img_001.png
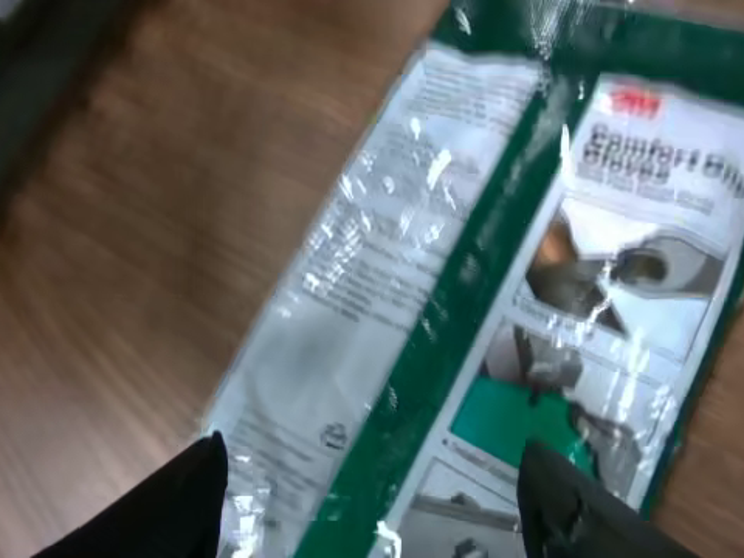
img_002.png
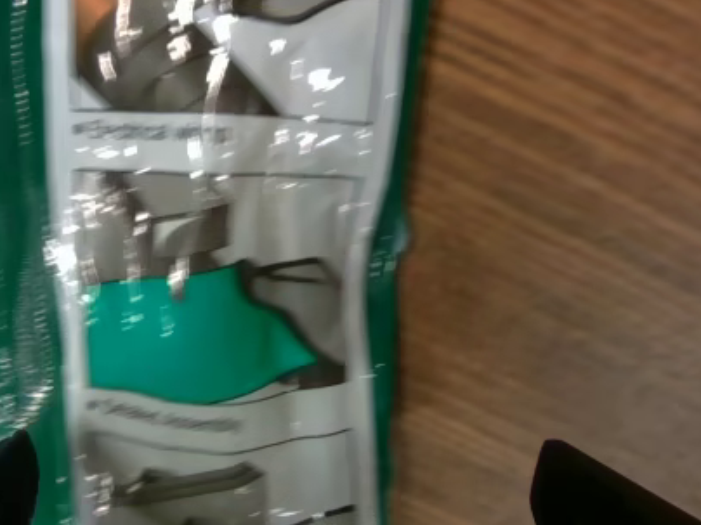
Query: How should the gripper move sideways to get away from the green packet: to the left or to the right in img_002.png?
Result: right
